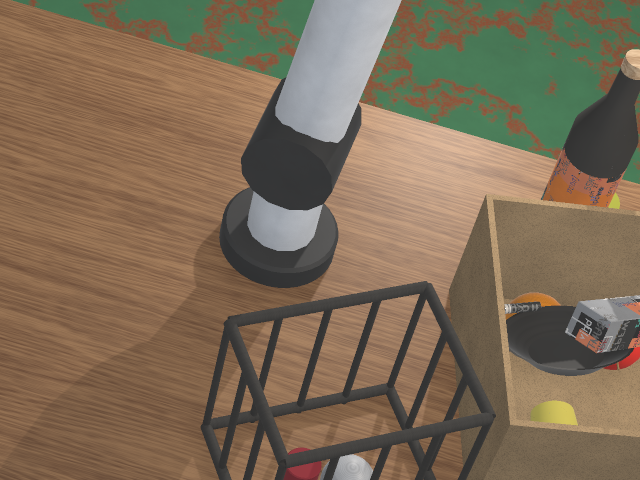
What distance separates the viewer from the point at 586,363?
1734 millimetres

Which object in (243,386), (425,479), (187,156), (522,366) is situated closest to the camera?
(243,386)

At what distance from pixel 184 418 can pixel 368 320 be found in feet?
0.75

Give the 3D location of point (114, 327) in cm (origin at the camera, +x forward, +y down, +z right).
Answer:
(178.2, 9.5, -22.4)

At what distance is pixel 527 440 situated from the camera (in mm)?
1603

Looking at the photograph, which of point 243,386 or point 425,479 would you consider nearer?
point 243,386

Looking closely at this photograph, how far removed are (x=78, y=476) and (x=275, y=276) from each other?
333mm

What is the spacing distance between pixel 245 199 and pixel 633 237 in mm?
443

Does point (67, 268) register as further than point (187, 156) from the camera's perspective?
No

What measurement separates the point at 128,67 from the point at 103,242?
0.29m

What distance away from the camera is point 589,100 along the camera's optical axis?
10.375ft

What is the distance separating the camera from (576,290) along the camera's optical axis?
1.90 m

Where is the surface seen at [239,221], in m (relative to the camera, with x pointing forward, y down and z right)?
(1.866, -0.021, -0.092)

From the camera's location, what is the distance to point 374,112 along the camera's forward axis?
2.07m

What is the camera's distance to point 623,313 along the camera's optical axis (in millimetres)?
1678

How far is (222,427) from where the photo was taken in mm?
1716

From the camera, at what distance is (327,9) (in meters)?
1.58
